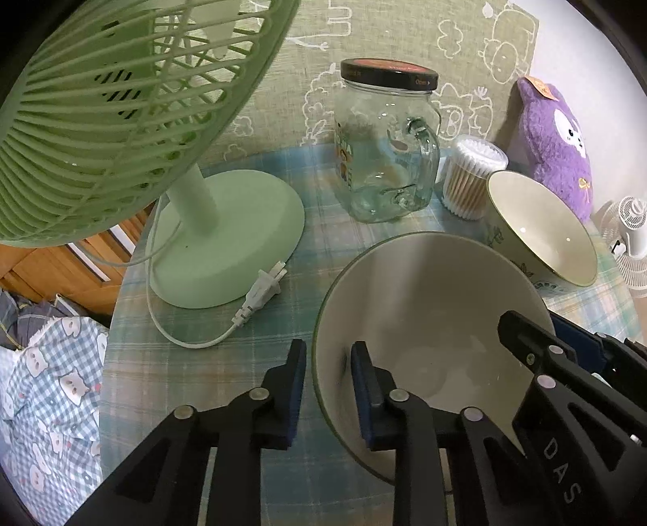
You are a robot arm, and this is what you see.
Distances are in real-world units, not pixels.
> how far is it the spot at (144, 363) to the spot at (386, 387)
190 millimetres
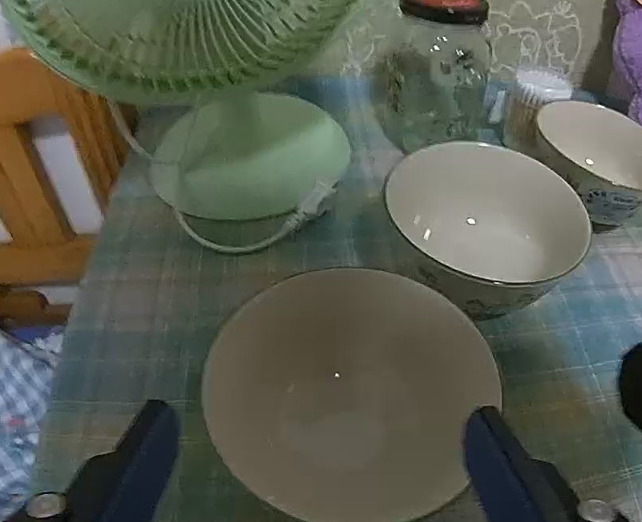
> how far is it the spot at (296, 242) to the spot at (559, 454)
224 millimetres
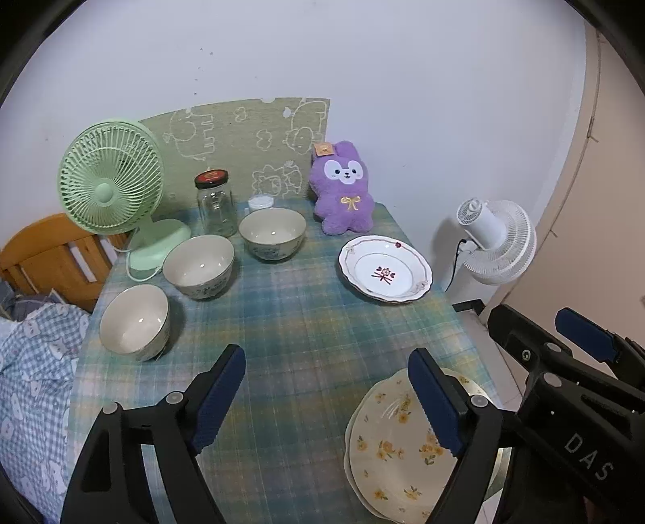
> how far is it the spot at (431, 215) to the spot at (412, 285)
438 millimetres
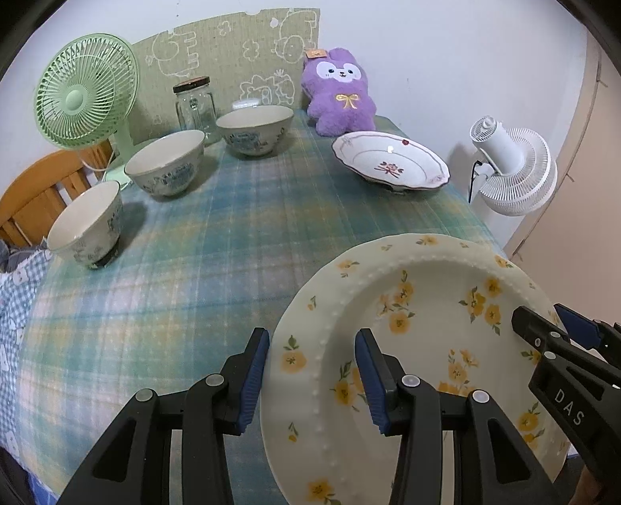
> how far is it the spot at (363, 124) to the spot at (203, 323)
426 millimetres
